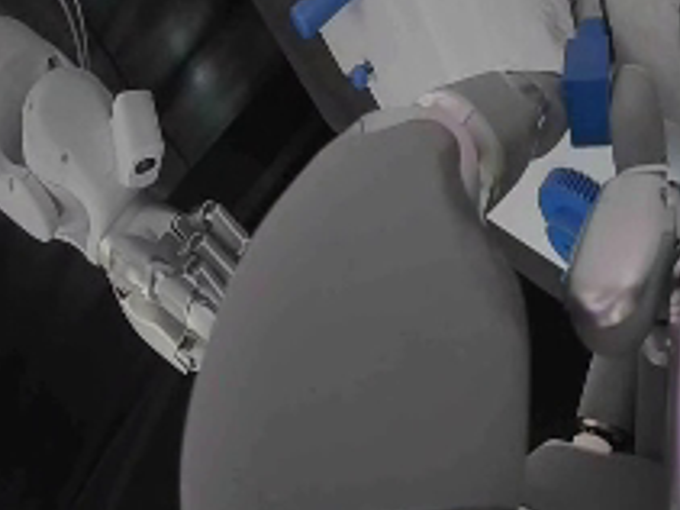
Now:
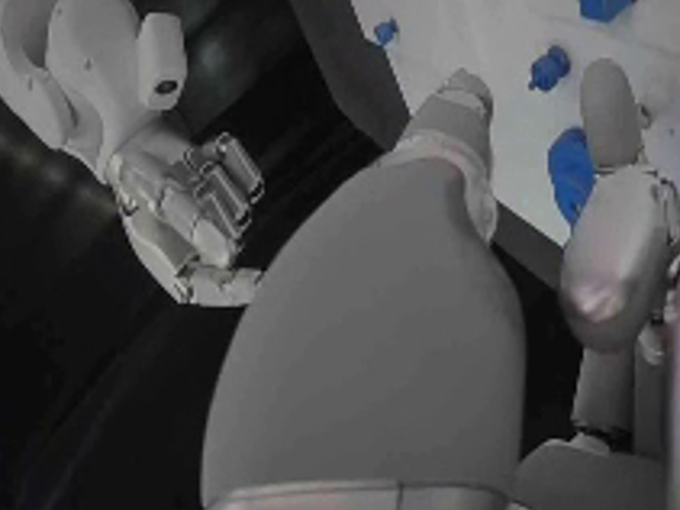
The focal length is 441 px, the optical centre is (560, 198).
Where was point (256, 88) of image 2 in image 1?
[247, 111]
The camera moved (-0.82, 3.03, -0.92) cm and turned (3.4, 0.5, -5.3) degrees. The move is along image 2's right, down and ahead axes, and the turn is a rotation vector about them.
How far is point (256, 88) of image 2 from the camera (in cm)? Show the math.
Same point in image 1: (247, 111)
Lens distortion: too large to triangulate
Estimated depth ≈ 94.4 cm
